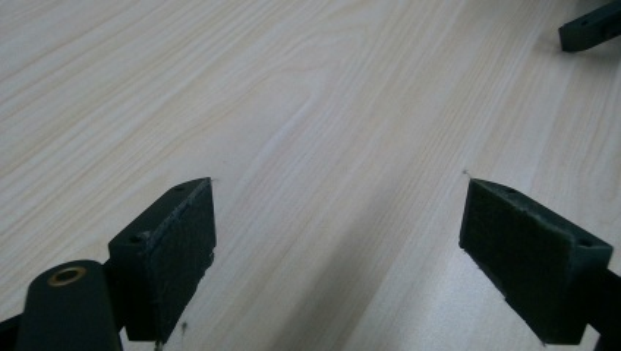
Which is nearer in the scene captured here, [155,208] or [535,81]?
[155,208]

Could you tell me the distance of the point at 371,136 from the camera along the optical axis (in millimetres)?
171

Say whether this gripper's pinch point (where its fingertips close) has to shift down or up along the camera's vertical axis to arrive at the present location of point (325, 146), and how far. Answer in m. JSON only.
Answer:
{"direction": "up", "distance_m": 0.022}

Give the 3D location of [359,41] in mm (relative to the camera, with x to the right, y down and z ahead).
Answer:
(31, -86, 202)

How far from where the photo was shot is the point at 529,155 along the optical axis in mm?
172

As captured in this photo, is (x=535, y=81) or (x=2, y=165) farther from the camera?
(x=535, y=81)

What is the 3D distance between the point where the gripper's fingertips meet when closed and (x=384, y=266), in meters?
0.05

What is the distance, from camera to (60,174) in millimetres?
151

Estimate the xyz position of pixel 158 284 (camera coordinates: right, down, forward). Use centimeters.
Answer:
(-3.2, 2.3, 6.8)

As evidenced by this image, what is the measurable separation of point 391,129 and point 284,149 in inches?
2.34

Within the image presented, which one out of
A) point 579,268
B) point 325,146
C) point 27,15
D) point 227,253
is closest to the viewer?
point 579,268

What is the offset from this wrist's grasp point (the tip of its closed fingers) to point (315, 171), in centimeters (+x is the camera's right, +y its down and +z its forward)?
(-0.7, -0.9, 4.6)

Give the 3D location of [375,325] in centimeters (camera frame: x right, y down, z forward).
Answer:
(2.7, 6.2, 13.0)

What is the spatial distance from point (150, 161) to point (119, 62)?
2.87 inches

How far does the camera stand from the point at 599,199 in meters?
0.16

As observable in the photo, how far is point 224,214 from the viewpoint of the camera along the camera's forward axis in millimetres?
147

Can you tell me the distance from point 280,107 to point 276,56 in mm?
39

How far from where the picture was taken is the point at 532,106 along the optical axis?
0.19 meters

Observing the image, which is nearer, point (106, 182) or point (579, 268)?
point (579, 268)

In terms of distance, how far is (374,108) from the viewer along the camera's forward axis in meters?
0.18

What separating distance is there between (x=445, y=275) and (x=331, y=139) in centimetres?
8.5

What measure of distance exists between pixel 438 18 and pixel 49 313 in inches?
9.79

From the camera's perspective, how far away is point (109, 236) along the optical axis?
14.0 cm

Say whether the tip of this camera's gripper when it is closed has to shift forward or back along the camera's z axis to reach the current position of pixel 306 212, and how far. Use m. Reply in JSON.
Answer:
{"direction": "forward", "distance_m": 0.036}

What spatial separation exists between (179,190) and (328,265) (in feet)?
0.25

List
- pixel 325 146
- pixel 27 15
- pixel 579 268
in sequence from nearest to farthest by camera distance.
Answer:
pixel 579 268
pixel 325 146
pixel 27 15

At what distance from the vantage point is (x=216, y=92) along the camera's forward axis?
0.18 meters
